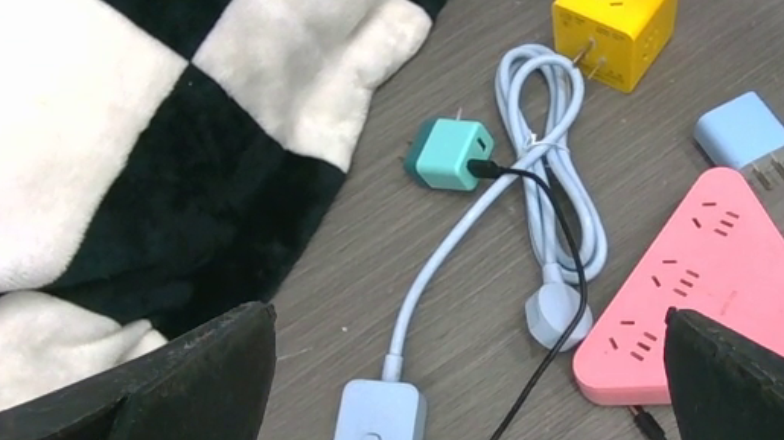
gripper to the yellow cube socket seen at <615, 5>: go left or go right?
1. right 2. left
1. right

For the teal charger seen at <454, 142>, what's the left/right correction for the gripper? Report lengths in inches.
left by 0.5in

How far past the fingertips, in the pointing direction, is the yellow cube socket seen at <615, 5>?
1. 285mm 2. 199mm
1. 285mm

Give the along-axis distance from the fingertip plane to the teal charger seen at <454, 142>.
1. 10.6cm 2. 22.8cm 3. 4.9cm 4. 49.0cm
2. 22.8cm

